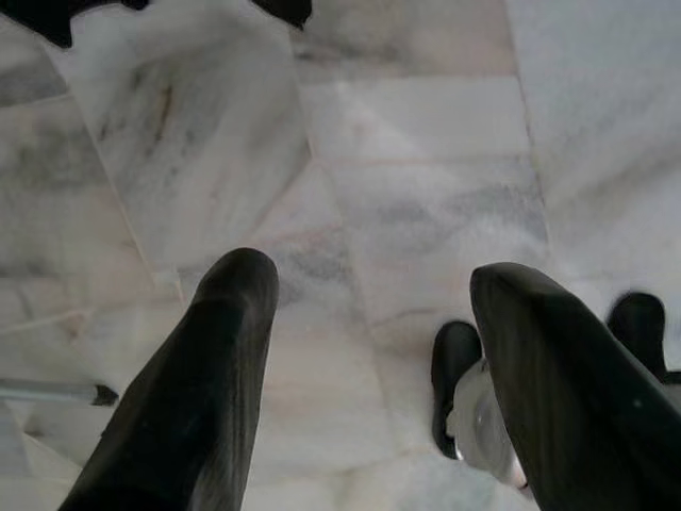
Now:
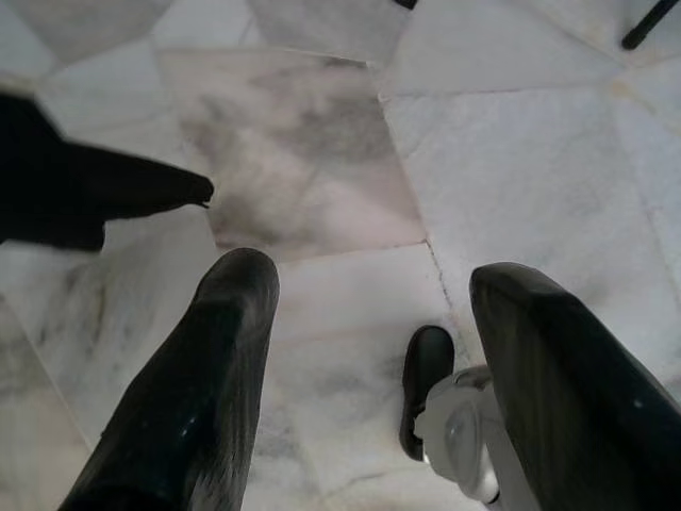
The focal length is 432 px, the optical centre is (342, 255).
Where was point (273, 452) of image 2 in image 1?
[324, 275]
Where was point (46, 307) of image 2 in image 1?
[110, 101]
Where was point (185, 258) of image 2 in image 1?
[258, 65]
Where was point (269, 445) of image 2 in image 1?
[321, 267]
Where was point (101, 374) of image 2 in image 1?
[158, 176]
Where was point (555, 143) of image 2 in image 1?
out of view
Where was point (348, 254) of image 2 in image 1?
[432, 79]
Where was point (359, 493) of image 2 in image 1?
[407, 326]
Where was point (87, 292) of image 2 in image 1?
[153, 90]
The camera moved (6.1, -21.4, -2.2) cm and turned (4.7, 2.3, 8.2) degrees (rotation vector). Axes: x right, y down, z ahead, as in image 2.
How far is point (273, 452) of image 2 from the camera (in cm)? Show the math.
Same point in image 1: (324, 275)
Lens distortion: small
Corrected for the turn = (324, 275) rotated by (-4.7, -2.3, -8.2) degrees = (312, 314)
Disparity in y = 314 - 452 = -138 px
Pixels from centre = 314 - 255 = 59 px
Depth = (focal length * move down - pixels from centre * move ahead) / disparity = (432 * (-21.4) - 59 * (-2.2)) / (-138) = (-9244.8 - (-129.8)) / (-138) = -9115 / (-138) = 66.1 cm
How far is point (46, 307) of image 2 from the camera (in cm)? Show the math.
Same point in image 1: (110, 101)
Lens distortion: small
Corrected for the turn = (110, 101) rotated by (-4.7, -2.3, -8.2) degrees = (75, 172)
Disparity in y = 172 - 307 = -135 px
Pixels from centre = 172 - 255 = -83 px
Depth = (focal length * move down - pixels from centre * move ahead) / disparity = (432 * (-21.4) - (-83) * (-2.2)) / (-135) = (-9244.8 - 182.6) / (-135) = -9427.4 / (-135) = 69.8 cm
